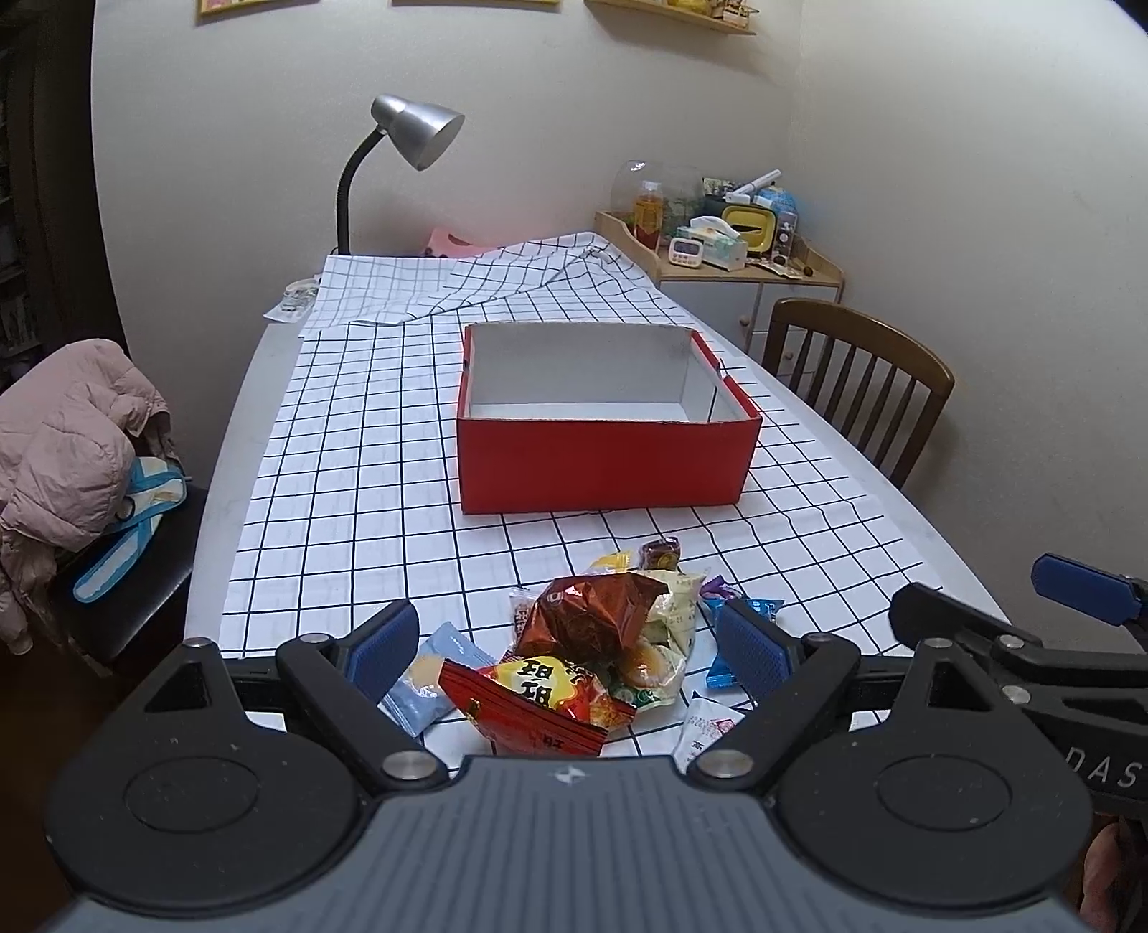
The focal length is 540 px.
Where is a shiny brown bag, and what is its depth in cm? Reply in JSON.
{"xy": [591, 613], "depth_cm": 34.1}
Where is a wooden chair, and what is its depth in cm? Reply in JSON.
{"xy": [859, 374], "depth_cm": 113.8}
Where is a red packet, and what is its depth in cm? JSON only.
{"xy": [539, 700], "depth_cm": 29.5}
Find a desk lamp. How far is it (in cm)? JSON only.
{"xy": [408, 149], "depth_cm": 83.3}
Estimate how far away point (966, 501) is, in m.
1.036
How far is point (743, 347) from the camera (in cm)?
130.6
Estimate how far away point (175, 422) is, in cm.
119.0
